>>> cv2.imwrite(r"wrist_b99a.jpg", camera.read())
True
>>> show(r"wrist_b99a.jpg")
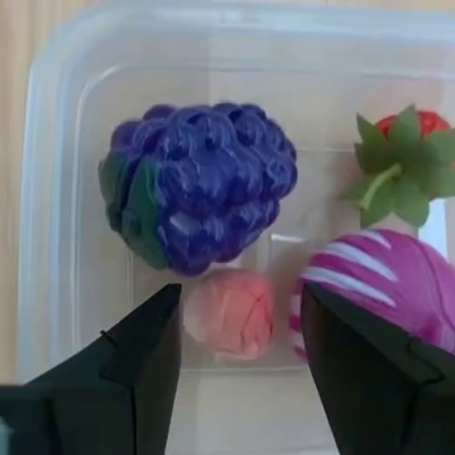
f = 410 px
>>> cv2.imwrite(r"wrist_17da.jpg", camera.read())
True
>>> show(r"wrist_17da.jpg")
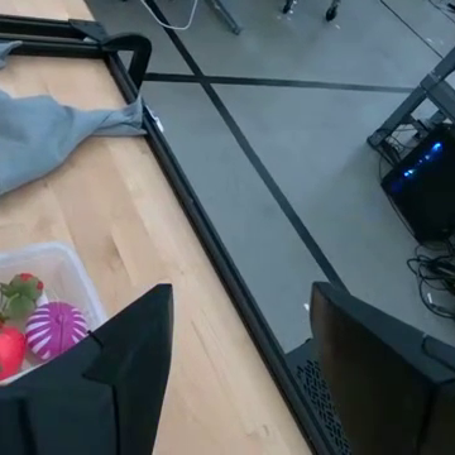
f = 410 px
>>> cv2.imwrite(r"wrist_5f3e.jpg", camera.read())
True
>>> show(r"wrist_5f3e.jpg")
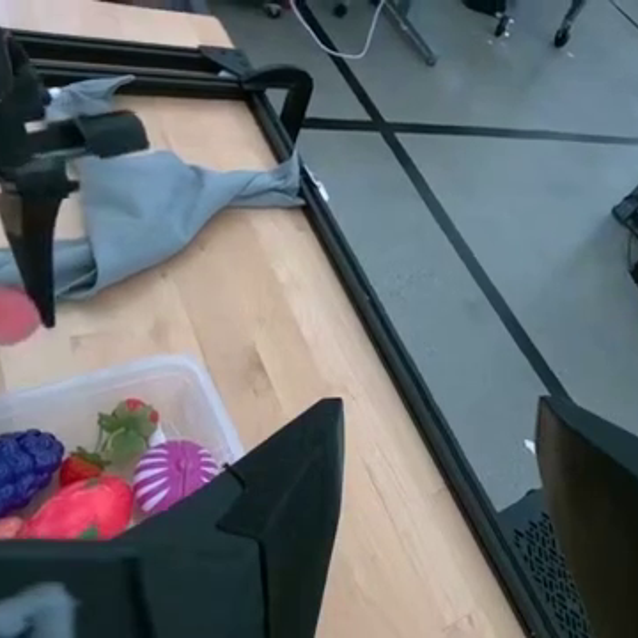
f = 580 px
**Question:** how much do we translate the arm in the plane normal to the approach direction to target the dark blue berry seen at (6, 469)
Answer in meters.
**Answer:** left: 0.23, down: 0.14

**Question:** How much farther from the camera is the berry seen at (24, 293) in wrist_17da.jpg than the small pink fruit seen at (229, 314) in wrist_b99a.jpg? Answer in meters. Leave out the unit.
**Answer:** 0.27

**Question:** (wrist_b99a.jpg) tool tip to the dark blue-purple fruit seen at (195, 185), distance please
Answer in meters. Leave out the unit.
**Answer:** 0.03

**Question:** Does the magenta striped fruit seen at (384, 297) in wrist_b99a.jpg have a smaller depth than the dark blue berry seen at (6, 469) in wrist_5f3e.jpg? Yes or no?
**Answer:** yes

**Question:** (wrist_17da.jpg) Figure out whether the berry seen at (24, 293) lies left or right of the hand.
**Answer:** left

